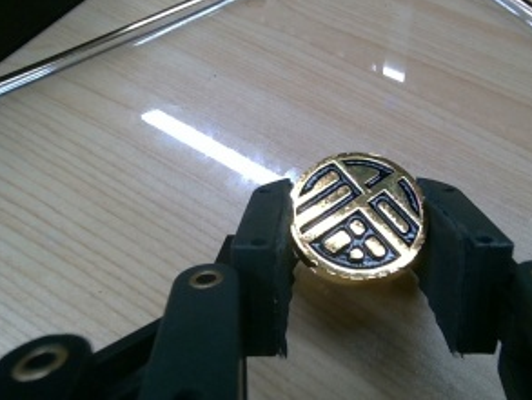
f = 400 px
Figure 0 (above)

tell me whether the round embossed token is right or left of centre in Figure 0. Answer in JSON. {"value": "right"}
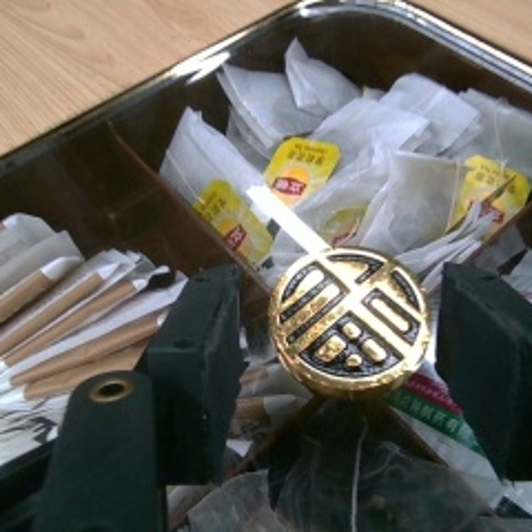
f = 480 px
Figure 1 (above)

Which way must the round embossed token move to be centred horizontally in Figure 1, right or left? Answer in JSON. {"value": "left"}
